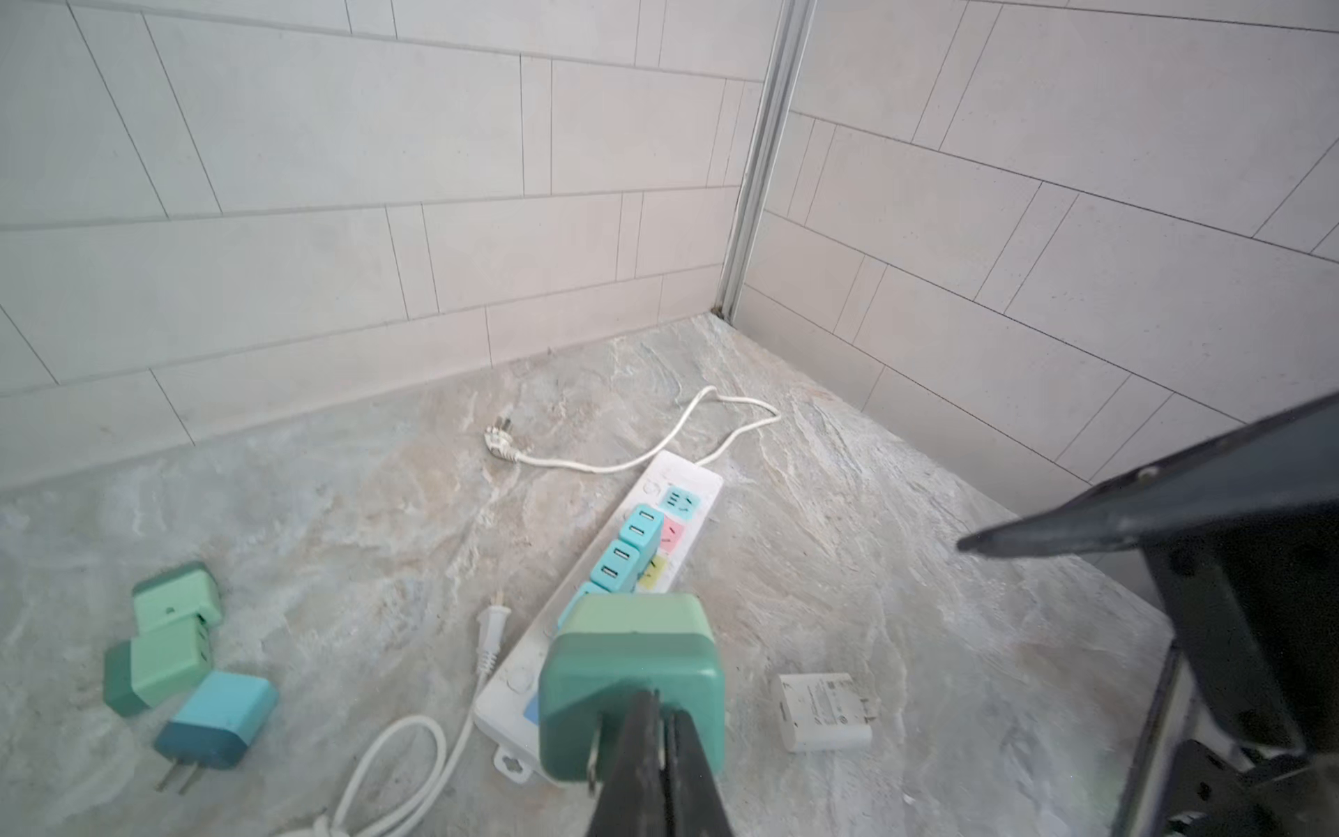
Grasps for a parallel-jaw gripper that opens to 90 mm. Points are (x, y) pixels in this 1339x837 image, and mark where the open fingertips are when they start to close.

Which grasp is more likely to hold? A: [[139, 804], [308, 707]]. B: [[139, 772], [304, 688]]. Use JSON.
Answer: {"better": "B", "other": "slips"}

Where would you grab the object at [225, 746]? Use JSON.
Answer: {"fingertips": [[161, 721], [286, 730]]}

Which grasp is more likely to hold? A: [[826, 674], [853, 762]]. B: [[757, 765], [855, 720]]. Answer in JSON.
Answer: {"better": "A", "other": "finger_hits_object"}

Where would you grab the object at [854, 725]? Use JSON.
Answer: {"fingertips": [[814, 671], [841, 767]]}

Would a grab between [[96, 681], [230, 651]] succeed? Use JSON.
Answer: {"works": true}

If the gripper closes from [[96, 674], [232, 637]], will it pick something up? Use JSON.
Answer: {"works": true}

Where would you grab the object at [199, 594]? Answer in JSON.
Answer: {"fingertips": [[90, 682], [242, 596]]}

